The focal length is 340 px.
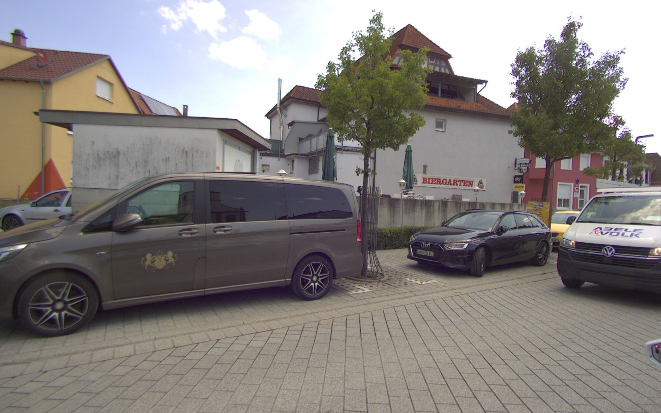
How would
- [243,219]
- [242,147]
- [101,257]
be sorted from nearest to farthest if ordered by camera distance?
1. [101,257]
2. [243,219]
3. [242,147]

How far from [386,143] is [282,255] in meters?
3.18

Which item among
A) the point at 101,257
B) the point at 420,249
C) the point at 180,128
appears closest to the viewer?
the point at 101,257

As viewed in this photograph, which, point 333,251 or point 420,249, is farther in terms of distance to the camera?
point 420,249

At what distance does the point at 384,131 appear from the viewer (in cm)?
644

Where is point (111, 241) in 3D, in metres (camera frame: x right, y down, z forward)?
(-2.60, 0.37, 3.96)

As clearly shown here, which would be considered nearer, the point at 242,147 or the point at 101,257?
the point at 101,257

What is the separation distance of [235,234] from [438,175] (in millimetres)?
19602

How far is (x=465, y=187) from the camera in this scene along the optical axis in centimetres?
2304

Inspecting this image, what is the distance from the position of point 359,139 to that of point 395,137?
86cm

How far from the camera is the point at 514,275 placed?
7.66 metres

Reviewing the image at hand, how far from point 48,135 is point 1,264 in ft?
64.3

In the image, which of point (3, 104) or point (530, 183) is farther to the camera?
point (530, 183)

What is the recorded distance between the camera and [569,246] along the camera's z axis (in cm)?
675

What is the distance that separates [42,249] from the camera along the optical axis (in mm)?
3660

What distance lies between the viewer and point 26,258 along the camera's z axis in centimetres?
362

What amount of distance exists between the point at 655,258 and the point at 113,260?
8.16 metres

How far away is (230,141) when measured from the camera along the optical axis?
1029cm

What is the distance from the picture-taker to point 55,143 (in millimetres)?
18856

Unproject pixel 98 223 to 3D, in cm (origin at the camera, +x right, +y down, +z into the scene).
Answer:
(-275, 17, 398)

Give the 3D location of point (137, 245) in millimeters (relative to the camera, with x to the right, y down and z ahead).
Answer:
(-2345, 417, 4069)

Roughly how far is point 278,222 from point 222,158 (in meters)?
5.49

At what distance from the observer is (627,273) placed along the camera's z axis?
19.4 feet
